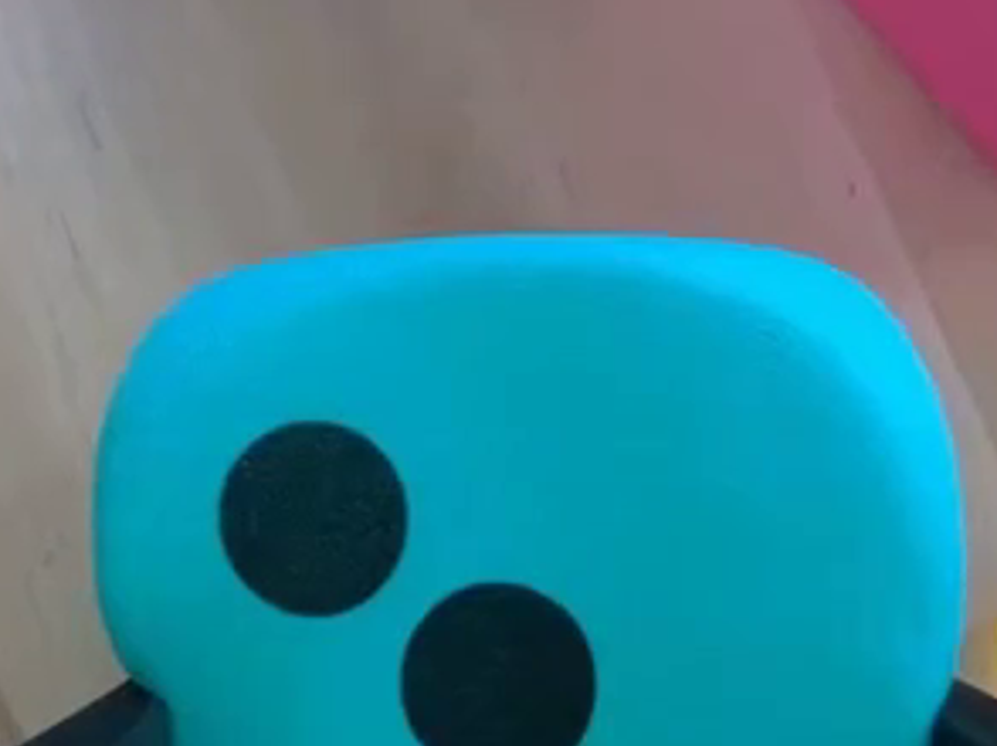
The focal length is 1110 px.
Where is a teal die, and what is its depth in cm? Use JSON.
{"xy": [520, 673], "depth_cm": 9.3}
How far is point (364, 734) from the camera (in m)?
0.094
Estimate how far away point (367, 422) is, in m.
0.094
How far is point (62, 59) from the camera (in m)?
0.181
